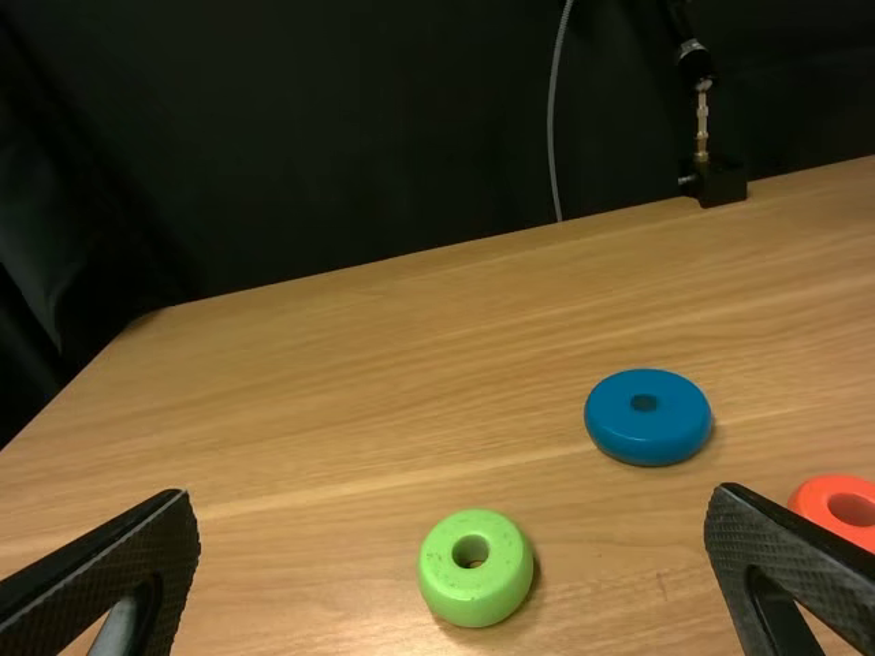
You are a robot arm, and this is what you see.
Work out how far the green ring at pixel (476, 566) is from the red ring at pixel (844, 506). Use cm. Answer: 15.9
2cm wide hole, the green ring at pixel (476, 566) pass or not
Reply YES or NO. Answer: NO.
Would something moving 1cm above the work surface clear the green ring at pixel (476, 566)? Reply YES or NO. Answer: NO.
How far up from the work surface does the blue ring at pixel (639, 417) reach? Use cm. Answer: 2.0
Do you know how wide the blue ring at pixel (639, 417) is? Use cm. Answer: 6.5
